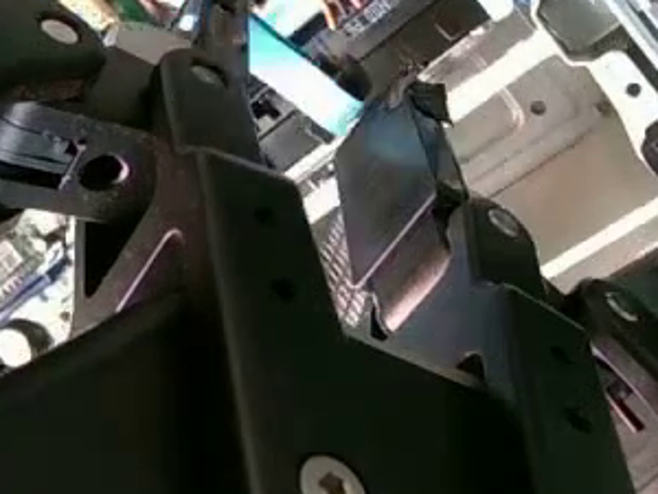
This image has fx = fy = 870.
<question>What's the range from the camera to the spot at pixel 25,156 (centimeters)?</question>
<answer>9.8 cm.</answer>
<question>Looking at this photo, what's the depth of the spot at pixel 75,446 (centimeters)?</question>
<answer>6.6 cm.</answer>
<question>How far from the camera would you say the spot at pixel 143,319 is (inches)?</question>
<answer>3.1 in.</answer>
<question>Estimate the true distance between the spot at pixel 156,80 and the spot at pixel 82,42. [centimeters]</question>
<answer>1.1 cm.</answer>
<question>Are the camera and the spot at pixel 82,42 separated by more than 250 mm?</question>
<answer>No.</answer>
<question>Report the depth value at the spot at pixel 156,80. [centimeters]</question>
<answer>10.8 cm.</answer>
